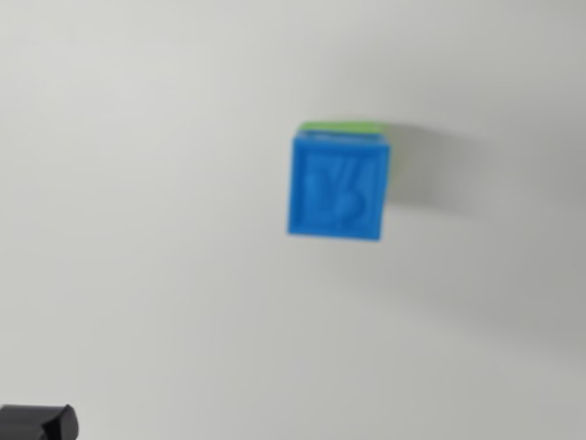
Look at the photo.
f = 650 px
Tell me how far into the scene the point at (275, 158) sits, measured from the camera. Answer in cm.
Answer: 46.2 cm
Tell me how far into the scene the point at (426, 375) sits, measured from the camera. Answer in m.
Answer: 0.489 m
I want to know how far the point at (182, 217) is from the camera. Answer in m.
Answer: 0.477 m
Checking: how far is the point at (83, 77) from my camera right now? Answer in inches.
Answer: 18.1 in
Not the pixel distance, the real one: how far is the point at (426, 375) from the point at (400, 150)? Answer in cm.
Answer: 17.4 cm
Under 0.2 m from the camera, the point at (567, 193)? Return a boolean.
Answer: false
